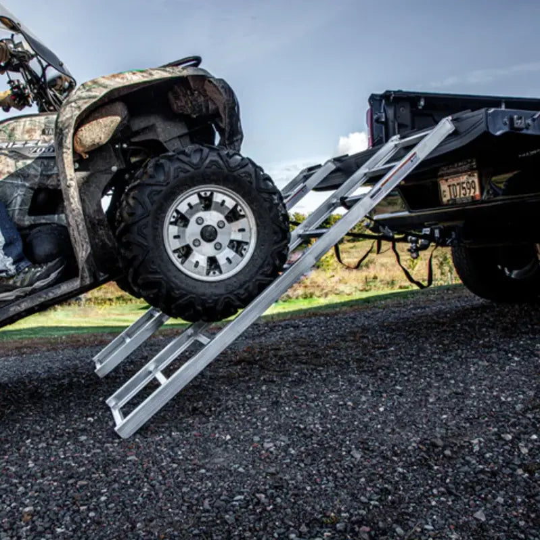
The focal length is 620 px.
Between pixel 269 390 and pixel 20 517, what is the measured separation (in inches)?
73.2

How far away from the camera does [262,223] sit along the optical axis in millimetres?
3643

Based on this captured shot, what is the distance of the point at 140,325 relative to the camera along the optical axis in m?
4.84

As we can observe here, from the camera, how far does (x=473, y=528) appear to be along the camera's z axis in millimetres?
2410

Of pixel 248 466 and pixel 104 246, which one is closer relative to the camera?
pixel 248 466

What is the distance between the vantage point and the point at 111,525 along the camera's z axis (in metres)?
2.54

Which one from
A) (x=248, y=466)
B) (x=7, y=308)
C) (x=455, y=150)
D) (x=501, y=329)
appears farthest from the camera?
(x=501, y=329)

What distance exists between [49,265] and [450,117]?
2.85 metres

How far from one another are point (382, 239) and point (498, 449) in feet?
12.0

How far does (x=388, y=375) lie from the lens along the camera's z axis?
14.1 ft

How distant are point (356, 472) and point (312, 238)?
2.25 meters

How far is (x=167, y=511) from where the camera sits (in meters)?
2.63

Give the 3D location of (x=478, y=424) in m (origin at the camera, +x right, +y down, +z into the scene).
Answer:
(1.13, 0.83, 3.36)

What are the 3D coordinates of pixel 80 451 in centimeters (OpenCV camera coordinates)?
(-102, 98, 336)

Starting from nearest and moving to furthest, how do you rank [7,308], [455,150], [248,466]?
[248,466] → [7,308] → [455,150]

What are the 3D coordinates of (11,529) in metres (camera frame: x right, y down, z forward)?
(-1.06, 1.07, 2.56)

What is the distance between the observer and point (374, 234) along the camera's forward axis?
294 inches

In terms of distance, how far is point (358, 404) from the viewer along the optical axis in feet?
12.3

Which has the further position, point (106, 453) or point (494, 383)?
point (494, 383)

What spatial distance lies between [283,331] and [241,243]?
3471 millimetres

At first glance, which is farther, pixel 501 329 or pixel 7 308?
pixel 501 329

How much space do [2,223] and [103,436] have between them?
134cm

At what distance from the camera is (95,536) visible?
2.46 metres
